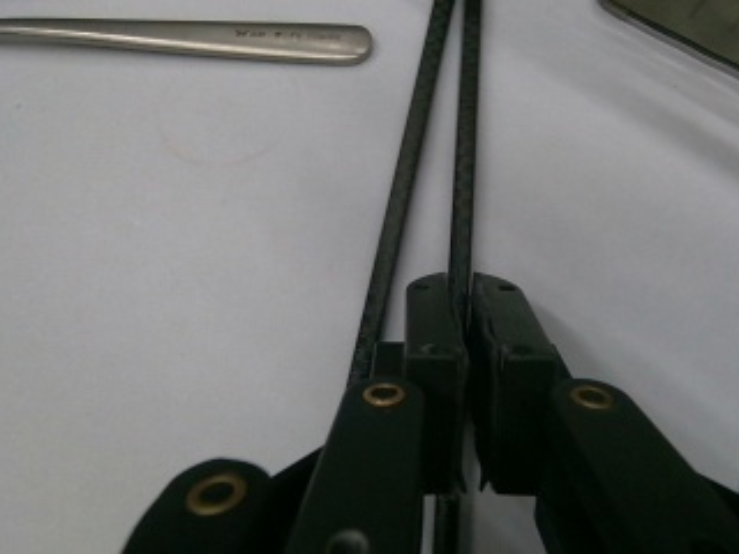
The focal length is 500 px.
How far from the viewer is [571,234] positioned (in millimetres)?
115

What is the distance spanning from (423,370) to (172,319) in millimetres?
70

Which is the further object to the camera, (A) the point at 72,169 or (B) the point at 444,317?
(A) the point at 72,169

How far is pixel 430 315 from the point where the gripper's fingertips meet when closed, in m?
0.03

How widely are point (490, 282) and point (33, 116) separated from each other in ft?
0.44

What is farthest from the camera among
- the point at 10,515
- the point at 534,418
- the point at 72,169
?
the point at 72,169

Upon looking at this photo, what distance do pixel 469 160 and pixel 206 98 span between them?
74 mm

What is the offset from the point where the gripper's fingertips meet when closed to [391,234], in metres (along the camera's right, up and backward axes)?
(-0.012, 0.017, -0.008)

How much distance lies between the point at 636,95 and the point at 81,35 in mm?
157

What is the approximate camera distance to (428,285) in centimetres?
9.3

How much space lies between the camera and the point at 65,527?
4.11 inches

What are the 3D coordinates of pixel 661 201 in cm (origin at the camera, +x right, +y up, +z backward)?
(7.0, 1.8, -11.5)

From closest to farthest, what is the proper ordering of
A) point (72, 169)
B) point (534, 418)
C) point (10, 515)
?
point (534, 418) < point (10, 515) < point (72, 169)

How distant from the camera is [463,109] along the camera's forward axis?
0.13 metres

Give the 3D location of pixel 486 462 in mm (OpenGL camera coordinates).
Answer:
(18, -28, -75)

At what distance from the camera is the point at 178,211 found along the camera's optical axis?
129mm

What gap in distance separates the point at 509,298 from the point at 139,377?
82 mm

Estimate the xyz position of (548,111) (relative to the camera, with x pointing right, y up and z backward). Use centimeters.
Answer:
(4.7, 4.3, -12.8)

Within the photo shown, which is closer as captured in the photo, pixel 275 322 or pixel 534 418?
pixel 534 418

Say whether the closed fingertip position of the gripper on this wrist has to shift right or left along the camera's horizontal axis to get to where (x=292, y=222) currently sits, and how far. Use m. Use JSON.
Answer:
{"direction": "left", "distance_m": 0.036}

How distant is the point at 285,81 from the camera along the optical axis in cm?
14.1

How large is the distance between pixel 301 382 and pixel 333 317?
1.6 centimetres

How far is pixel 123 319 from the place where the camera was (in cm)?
12.0

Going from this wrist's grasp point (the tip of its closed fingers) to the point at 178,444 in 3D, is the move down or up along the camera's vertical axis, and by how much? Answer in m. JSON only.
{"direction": "down", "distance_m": 0.028}

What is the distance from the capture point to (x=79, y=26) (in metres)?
0.15

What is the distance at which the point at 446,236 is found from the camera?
114mm
